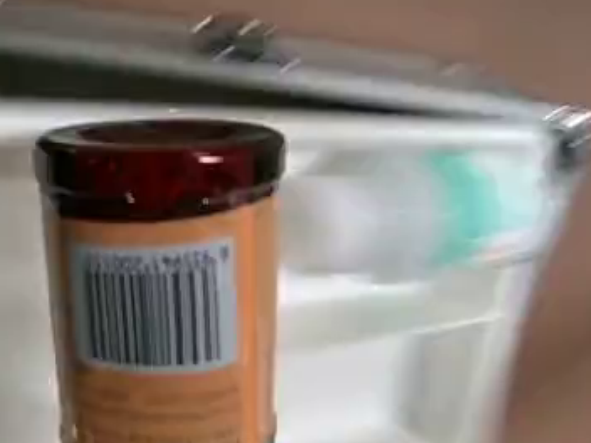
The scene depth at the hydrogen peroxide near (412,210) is 24.0 centimetres.
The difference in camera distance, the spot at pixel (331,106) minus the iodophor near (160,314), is 12.9 centimetres.
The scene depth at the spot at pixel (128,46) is 21.6 centimetres.
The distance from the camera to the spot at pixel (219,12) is 31.9 centimetres.
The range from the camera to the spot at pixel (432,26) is 33.7 centimetres.
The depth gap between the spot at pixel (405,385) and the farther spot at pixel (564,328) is 12.8 centimetres.
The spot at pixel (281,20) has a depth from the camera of 32.5 centimetres.
